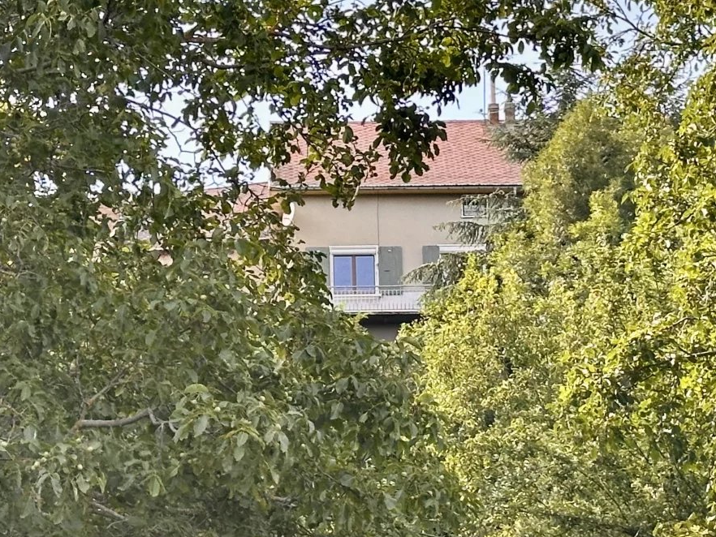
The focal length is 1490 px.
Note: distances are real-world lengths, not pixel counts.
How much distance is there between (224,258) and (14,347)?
1.41 meters

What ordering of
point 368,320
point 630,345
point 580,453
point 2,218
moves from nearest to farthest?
point 2,218
point 630,345
point 580,453
point 368,320

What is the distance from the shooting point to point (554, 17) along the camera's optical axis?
9.38 m

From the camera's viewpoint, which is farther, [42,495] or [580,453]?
[580,453]

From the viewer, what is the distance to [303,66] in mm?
10357

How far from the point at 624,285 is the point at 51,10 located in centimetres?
1105

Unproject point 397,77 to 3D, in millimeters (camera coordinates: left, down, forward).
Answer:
(-262, -1269, 9898)

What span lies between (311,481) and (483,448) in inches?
468

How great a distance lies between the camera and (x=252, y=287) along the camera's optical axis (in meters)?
9.66

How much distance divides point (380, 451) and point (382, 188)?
90.6ft

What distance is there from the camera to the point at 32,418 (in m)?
8.03

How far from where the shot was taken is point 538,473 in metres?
18.8

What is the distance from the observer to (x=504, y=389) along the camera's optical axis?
68.1 ft

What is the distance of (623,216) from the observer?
26.9m

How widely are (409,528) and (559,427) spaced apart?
883 cm

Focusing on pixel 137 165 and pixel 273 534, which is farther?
pixel 273 534

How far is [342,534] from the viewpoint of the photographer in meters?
10.2

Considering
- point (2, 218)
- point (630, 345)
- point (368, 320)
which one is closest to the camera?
point (2, 218)

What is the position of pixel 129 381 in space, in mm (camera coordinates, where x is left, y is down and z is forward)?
(1397, 693, 9154)

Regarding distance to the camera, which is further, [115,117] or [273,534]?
[273,534]

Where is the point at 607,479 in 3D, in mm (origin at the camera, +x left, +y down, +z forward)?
(-3082, 2600, 18342)

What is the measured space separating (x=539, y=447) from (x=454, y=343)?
382 cm

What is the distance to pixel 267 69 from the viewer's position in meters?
9.63
